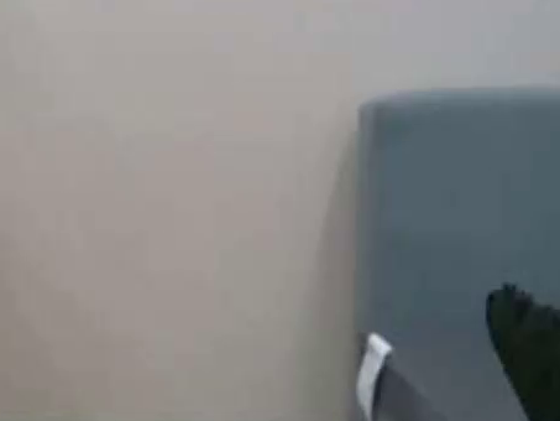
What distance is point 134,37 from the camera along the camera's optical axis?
3.963 feet

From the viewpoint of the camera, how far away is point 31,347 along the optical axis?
4.023 feet

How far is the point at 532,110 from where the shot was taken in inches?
44.76

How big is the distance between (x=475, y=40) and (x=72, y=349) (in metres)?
0.935

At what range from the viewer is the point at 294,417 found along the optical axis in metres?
1.307

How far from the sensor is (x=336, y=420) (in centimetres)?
131.9

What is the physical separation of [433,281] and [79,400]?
74.1cm

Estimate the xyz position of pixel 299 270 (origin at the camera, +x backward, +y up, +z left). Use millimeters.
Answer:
(-1282, -96, -37)

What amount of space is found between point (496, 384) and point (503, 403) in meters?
0.053

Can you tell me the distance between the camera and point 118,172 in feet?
4.018

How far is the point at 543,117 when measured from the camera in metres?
1.137

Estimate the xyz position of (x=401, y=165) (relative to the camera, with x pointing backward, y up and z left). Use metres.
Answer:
(-1.132, 0.056, -0.207)

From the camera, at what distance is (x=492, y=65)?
1287mm

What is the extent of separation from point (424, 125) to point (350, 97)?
0.181 metres

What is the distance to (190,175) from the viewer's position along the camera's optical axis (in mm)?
1242

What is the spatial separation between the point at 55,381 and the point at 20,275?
18.9 centimetres

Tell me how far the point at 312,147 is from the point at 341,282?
21.9 centimetres

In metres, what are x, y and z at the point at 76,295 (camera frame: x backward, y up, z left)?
(-1.231, -0.133, 0.433)

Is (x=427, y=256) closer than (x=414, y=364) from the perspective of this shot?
No

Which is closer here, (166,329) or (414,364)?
(414,364)

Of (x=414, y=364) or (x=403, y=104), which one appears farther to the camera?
(x=403, y=104)
